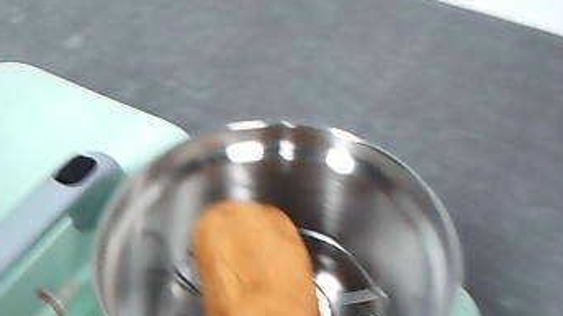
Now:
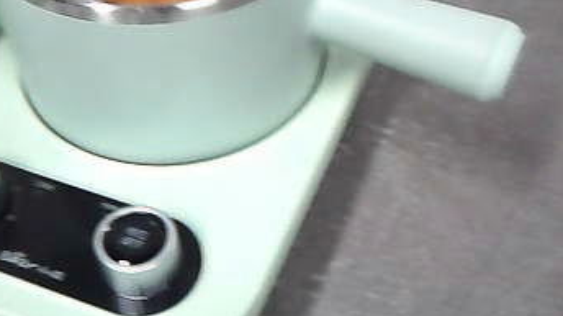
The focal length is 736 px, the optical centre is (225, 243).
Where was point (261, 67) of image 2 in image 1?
out of view
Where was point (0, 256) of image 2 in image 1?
out of view
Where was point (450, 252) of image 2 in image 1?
out of view
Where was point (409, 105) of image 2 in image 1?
out of view
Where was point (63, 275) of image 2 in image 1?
out of view
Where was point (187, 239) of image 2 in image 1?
out of view
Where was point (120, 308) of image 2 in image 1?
out of view
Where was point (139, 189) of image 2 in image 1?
out of view
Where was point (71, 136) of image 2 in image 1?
out of view
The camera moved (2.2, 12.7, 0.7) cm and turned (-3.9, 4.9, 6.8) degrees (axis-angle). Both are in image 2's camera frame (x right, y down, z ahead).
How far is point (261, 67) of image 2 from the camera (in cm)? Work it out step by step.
In image 1: out of view, so can't triangulate
Depth by eye ≈ 30.8 cm
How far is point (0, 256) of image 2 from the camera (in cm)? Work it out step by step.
In image 1: out of view, so can't triangulate
Depth by eye ≈ 31.1 cm
